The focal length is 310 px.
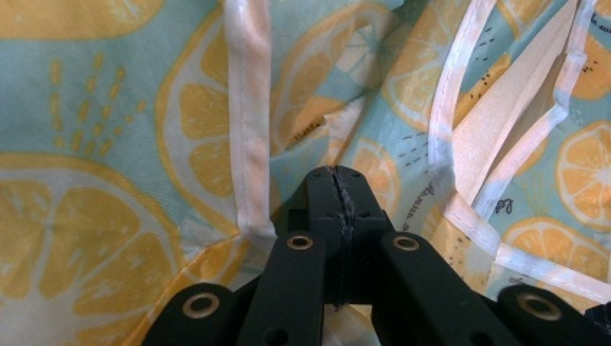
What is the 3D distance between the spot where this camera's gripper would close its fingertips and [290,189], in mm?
20

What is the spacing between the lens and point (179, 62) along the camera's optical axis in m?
0.089

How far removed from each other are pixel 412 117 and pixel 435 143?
1.2 cm

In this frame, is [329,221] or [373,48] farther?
[373,48]

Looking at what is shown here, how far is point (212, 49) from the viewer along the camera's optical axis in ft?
0.295

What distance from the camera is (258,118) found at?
9.5cm

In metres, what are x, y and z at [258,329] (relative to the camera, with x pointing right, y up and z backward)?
(-0.007, -0.023, -0.046)

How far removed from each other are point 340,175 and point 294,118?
25 mm

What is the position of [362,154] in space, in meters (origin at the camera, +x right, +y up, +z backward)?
(0.019, 0.006, -0.103)

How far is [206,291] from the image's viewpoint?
0.057 metres

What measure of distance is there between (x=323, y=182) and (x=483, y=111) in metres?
0.085

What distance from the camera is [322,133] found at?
105 millimetres

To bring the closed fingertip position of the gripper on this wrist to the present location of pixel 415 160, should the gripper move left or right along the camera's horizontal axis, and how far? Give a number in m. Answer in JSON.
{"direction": "right", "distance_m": 0.028}

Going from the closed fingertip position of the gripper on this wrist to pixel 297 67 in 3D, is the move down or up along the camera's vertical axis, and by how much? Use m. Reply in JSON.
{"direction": "up", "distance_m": 0.041}

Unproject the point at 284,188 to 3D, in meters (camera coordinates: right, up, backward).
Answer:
(-0.007, -0.005, -0.099)

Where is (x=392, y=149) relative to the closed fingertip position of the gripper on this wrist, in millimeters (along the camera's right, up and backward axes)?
(19, 15, 10)

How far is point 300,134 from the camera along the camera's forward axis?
0.106 m

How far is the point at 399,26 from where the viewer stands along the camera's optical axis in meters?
0.111

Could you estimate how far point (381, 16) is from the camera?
0.110 metres

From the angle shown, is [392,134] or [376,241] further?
[392,134]

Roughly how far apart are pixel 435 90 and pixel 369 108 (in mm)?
24

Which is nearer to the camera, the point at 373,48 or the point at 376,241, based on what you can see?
the point at 376,241

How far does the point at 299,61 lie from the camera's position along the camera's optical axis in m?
0.099

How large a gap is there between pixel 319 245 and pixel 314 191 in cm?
2.2
